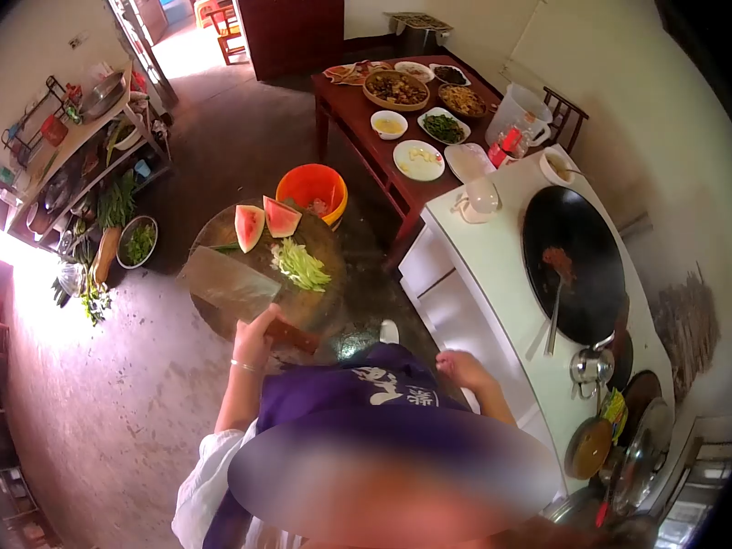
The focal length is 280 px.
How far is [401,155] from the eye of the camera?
2.945ft

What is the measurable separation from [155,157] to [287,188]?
1073 millimetres

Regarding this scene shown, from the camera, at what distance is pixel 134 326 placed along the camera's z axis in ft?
4.164

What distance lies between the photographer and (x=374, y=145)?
3.033ft

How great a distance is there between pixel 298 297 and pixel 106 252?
1.650 metres

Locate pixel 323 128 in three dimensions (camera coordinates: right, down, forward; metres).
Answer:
(-0.192, -0.716, 1.234)

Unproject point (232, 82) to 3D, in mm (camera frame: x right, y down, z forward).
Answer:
(-1100, -1710, 1837)

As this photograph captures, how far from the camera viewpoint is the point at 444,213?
0.730m

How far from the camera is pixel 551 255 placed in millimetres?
876

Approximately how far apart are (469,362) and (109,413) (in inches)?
83.38

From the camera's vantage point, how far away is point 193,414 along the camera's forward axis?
121.1 centimetres

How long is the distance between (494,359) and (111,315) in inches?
83.37

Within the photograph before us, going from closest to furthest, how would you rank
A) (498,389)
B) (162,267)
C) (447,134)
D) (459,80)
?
1. (498,389)
2. (447,134)
3. (459,80)
4. (162,267)

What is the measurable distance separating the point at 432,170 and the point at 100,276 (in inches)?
81.64

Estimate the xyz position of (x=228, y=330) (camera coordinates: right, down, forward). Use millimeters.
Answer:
(-316, 128, 584)

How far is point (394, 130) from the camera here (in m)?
0.884

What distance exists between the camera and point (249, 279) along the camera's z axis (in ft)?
1.586

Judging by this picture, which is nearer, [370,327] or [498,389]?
[498,389]

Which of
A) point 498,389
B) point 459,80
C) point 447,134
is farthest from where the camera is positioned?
point 459,80

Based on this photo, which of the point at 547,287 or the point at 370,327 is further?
the point at 370,327

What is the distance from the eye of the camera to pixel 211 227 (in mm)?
661

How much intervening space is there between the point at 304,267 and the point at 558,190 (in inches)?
35.31

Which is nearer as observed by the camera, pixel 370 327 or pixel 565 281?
pixel 565 281
